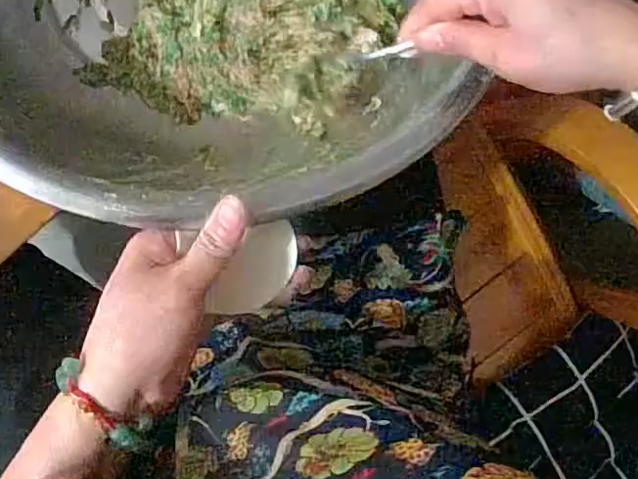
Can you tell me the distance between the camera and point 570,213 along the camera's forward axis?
0.675 meters

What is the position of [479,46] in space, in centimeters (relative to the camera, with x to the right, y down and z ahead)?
(7.7, -9.5, 27.5)

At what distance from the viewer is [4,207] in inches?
16.12

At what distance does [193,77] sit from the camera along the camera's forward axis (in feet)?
1.352

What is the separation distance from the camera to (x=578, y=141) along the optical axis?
550 mm

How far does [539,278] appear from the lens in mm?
660

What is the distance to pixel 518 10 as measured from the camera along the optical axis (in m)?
0.250

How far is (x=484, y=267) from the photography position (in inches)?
25.47

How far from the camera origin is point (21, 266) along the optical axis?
54.3cm

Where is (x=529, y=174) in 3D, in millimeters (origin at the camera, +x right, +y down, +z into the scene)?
(239, -81, 663)

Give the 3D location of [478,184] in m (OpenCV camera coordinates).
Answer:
(0.173, -0.064, 0.644)

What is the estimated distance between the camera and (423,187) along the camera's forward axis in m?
0.504

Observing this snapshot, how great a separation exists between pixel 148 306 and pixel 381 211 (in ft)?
0.794
